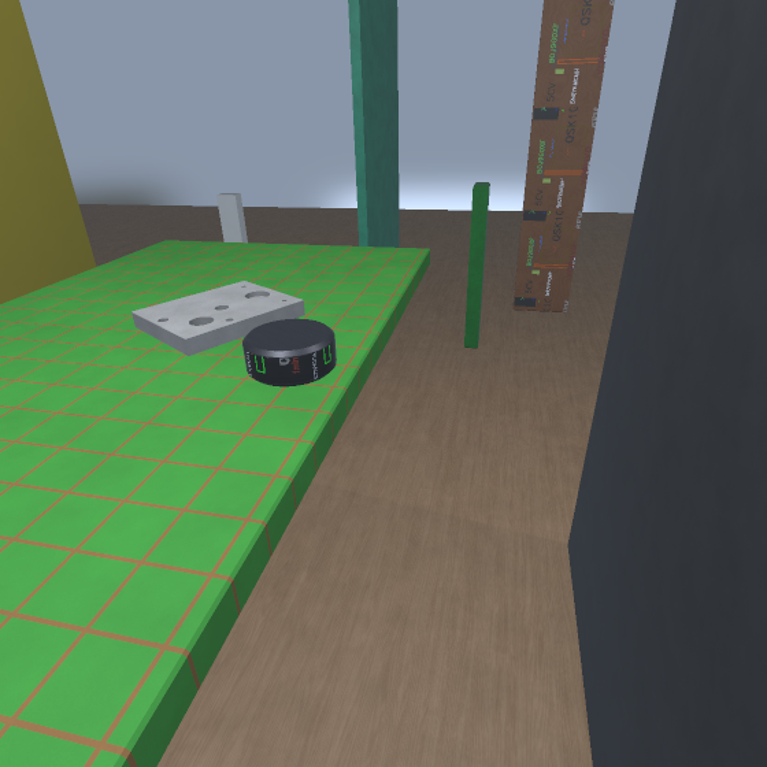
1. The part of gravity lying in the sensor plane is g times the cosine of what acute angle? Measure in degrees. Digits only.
28
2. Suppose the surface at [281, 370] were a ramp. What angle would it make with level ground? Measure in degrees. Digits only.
90
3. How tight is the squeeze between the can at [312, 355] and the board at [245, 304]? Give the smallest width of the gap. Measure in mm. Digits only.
59
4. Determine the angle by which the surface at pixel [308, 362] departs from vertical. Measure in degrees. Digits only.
0
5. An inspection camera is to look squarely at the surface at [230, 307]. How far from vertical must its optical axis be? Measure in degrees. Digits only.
2
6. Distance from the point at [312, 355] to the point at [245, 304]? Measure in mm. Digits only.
190
